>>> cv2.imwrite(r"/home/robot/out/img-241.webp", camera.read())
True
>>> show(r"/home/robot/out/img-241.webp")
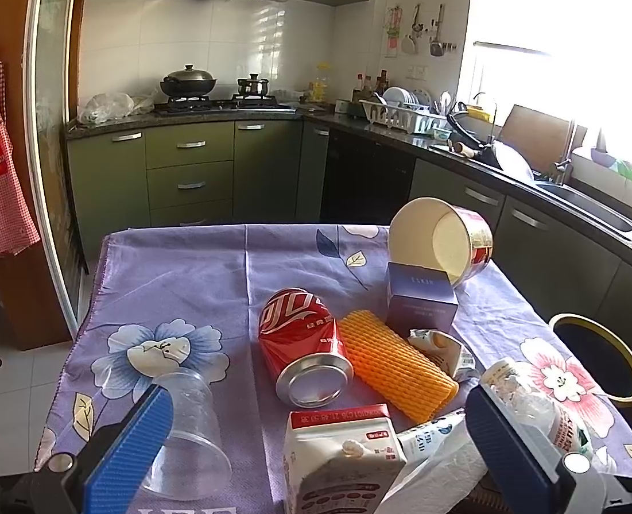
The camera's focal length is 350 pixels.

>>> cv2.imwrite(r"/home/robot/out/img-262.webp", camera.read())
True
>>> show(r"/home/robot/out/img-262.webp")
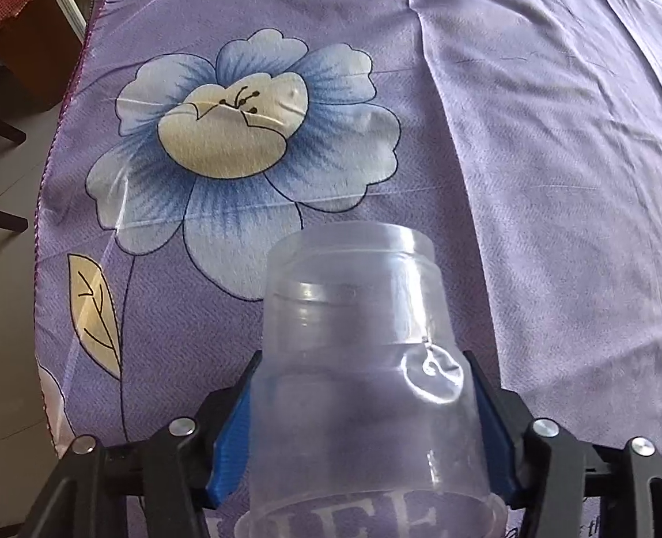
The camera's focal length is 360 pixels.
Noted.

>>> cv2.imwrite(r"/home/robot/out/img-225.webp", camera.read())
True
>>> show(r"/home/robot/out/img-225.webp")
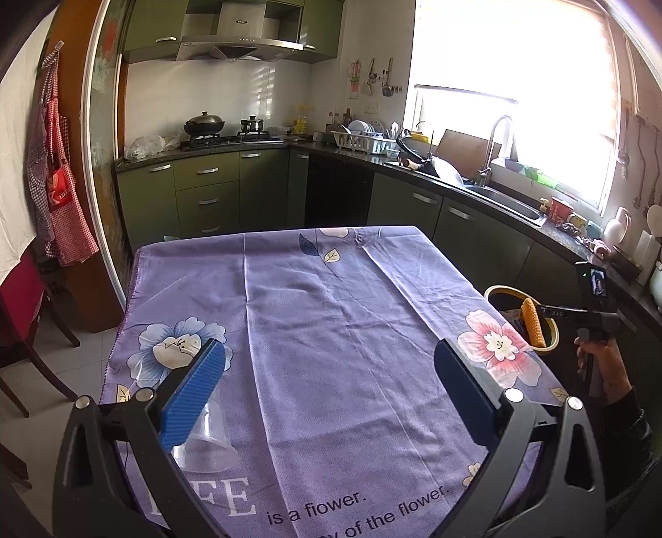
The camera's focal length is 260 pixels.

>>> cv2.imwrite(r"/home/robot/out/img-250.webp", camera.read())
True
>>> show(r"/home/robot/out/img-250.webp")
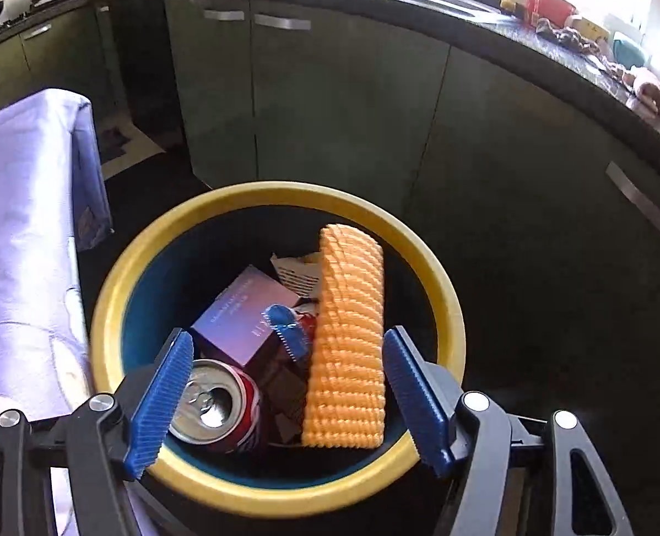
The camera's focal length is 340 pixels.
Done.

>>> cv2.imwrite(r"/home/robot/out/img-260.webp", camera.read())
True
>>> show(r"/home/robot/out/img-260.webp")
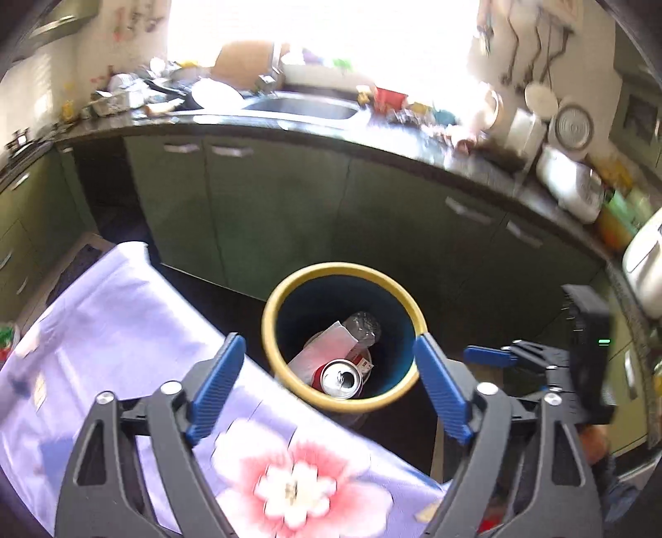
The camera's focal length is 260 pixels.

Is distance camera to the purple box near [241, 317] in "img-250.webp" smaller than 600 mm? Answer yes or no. Yes
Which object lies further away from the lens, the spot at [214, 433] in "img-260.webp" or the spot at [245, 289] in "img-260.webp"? The spot at [245, 289] in "img-260.webp"
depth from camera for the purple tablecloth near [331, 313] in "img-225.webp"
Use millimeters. 356 mm
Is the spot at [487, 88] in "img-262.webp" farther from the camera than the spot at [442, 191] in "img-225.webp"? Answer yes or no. No
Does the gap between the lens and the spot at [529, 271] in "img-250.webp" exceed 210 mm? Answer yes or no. Yes
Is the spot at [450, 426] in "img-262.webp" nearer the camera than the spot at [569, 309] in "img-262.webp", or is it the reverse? The spot at [450, 426] in "img-262.webp"
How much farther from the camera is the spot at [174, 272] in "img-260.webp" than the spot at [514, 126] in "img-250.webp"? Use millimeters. 728 mm
